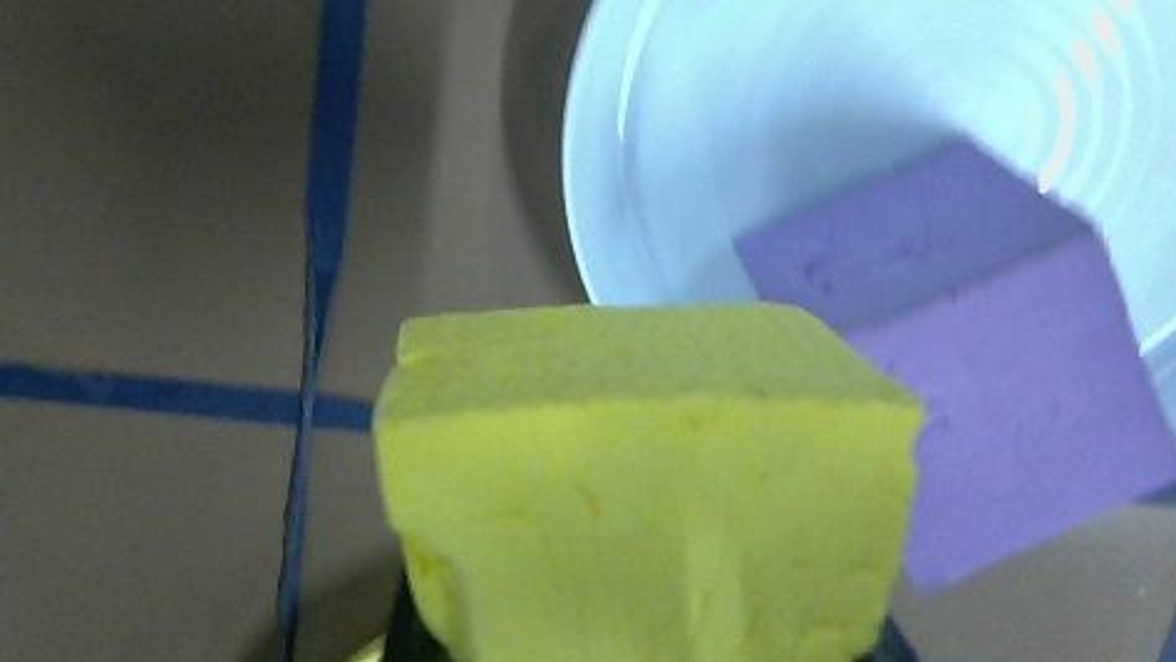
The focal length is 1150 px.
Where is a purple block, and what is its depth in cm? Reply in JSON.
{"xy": [971, 348], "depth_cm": 21.5}
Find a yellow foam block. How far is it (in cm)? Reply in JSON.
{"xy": [648, 546], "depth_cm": 12.5}
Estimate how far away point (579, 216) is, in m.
0.256
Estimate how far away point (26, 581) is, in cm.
29.6
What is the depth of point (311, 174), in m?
0.264
